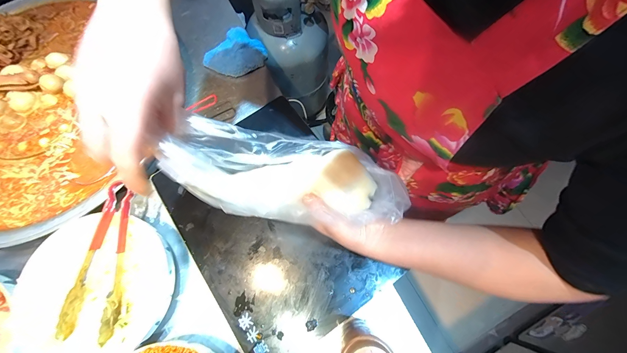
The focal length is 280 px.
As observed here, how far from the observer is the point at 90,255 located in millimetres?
431

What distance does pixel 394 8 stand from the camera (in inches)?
8.09

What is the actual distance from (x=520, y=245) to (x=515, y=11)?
0.244 metres

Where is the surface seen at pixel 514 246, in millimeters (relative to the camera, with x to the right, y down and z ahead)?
(216, 74, 300)

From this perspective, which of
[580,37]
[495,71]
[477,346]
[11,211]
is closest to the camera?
[580,37]

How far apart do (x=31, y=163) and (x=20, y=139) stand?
2.56 inches

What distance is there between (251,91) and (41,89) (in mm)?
424

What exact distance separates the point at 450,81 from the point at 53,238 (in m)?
0.598

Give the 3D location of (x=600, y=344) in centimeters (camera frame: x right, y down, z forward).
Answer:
(73.8, 43.2, 72.0)

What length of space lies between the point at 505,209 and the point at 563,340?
656mm

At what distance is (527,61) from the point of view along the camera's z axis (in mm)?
159

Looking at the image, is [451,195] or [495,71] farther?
[451,195]

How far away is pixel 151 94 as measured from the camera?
0.208 metres

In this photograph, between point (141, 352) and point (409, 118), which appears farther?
point (141, 352)

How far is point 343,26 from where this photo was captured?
0.252m

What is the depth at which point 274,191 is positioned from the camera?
0.326 metres

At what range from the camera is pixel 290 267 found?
0.459 m

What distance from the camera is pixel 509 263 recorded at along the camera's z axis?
0.993ft

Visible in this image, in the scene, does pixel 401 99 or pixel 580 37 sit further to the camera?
pixel 401 99

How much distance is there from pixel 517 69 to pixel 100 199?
59.3 cm

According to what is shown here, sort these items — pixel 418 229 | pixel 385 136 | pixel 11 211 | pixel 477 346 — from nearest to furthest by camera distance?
pixel 418 229
pixel 385 136
pixel 11 211
pixel 477 346

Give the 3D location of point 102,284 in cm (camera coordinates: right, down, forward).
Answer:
(-34.2, 17.5, 45.3)

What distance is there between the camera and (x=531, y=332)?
3.042 feet
